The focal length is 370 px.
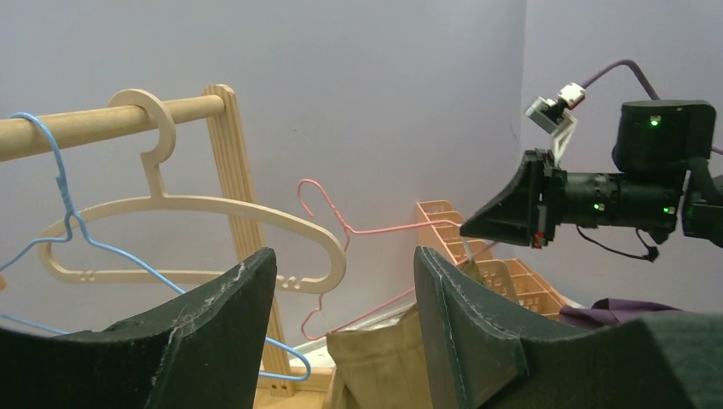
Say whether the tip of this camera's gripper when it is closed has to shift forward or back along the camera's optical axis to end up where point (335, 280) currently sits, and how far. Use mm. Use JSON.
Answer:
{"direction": "forward", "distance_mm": 239}

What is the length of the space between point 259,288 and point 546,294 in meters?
0.850

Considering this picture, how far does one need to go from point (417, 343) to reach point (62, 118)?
489mm

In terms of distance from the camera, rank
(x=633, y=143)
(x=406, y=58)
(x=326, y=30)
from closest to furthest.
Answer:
(x=633, y=143) → (x=326, y=30) → (x=406, y=58)

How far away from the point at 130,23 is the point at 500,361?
0.702m

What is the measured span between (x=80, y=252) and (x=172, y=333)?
2.312 ft

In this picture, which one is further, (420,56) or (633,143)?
(420,56)

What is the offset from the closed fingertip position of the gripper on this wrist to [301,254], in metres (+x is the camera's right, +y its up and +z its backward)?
(-0.131, -0.080, -0.654)

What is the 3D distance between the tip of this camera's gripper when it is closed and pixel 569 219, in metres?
0.323

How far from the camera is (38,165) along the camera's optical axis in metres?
0.556

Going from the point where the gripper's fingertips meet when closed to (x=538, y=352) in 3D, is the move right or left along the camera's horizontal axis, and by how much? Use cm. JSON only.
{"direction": "right", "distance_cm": 3.0}

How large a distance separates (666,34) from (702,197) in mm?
533

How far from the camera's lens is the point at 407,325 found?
55.4cm

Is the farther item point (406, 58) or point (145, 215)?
point (406, 58)

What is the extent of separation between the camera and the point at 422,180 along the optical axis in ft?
2.954

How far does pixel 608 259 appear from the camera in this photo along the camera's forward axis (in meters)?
0.871

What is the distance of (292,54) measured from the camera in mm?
679

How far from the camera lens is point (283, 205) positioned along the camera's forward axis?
755 millimetres

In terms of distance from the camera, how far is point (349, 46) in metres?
0.723

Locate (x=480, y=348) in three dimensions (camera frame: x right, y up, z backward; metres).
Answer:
(0.022, -0.027, -0.070)

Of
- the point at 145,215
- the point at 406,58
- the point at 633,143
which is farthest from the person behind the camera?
the point at 406,58

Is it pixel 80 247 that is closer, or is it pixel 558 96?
pixel 558 96

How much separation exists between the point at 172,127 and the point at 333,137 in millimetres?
414

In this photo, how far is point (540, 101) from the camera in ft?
1.228

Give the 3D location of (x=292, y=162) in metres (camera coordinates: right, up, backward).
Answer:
(-0.144, 0.093, -0.738)

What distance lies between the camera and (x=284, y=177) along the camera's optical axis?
739 millimetres

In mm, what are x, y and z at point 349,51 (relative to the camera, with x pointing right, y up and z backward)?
(-30, 312, -728)
